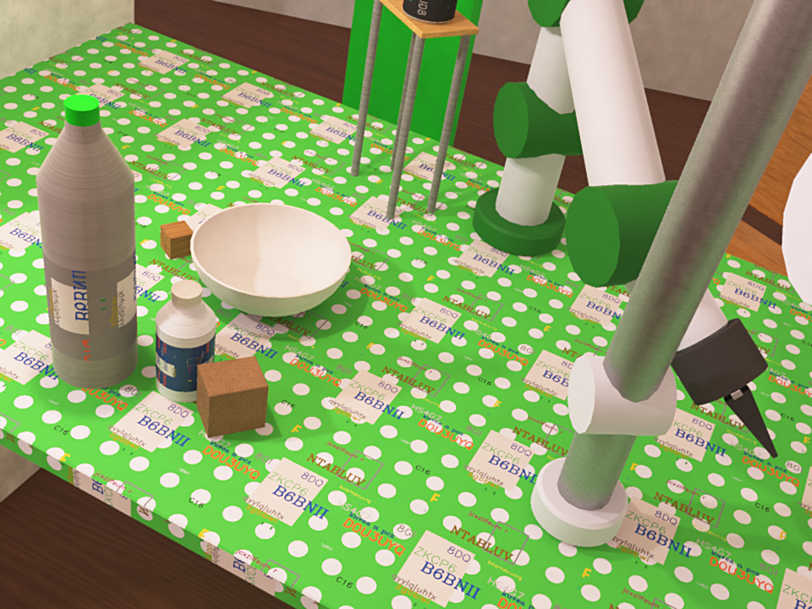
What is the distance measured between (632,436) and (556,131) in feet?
1.58

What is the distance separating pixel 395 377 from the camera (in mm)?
1128

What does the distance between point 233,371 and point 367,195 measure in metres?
0.48

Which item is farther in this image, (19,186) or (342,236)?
(19,186)

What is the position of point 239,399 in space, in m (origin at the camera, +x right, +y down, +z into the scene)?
(-0.167, 0.095, 0.996)

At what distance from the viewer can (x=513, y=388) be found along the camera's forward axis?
1144 mm

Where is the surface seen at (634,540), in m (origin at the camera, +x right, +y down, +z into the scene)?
(0.229, 0.236, 0.995)

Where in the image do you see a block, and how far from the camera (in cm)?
(176, 239), 121.8 cm

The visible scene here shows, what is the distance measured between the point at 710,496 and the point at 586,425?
25.7 centimetres

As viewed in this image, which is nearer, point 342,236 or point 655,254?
point 655,254

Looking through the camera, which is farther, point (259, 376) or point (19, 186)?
point (19, 186)

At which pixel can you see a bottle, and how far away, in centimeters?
(183, 341), 99.5 centimeters

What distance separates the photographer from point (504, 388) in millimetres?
1141

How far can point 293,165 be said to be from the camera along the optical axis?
4.754 feet

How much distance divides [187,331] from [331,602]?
11.89 inches

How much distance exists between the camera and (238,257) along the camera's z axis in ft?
4.06

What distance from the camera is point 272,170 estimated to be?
143.0cm

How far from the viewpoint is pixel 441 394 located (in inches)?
43.99

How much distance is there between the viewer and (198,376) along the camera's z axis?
1.01 metres
